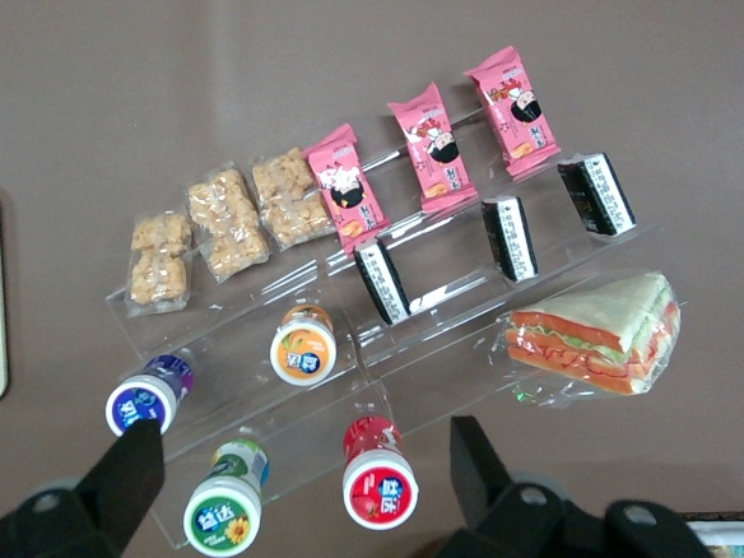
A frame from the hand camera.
- left/right shift for the red-lidded bottle at (377, 488): 3.5 cm to the right
- the red-lidded bottle at (377, 488) camera distance: 35.7 cm
